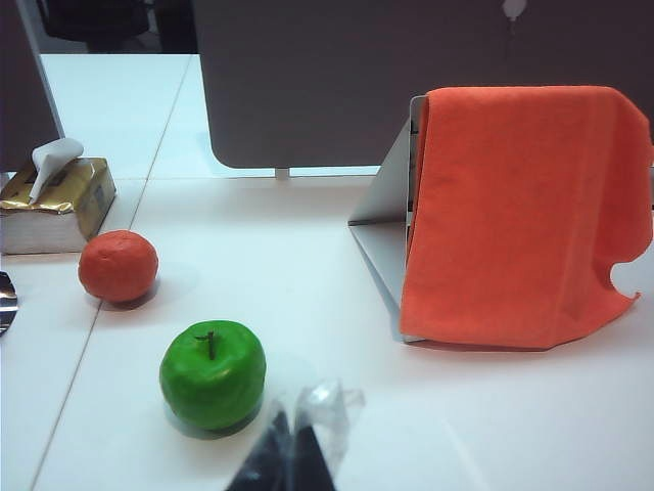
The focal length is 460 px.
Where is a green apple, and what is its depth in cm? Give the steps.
Pixel: (212, 370)
Endpoints: (212, 320), (212, 430)
Span in the image = 430 - 320 = 110 px
Real span ≈ 8.2 cm
Depth = focal length × real span / span in the image = 460 × 8.2 / 110 = 34.3 cm
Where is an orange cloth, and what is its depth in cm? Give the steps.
Pixel: (532, 198)
Endpoints: (521, 347), (537, 87)
Span in the image = √((537 - 521)² + (347 - 87)²) = 260 px
Real span ≈ 24.0 cm
Depth = focal length × real span / span in the image = 460 × 24.0 / 260 = 42.5 cm
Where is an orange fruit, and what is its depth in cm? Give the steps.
Pixel: (119, 263)
Endpoints: (106, 300), (129, 231)
Span in the image = √((129 - 106)² + (300 - 231)²) = 73 px
Real span ≈ 7.2 cm
Depth = focal length × real span / span in the image = 460 × 7.2 / 73 = 45.4 cm
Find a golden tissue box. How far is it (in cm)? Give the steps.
Pixel: (66, 215)
Endpoints: (56, 175), (59, 252)
Span in the image = √((59 - 56)² + (252 - 175)²) = 77 px
Real span ≈ 9.5 cm
Depth = focal length × real span / span in the image = 460 × 9.5 / 77 = 56.8 cm
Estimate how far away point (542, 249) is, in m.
0.434
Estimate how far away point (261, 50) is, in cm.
60.7
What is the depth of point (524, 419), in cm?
39.4
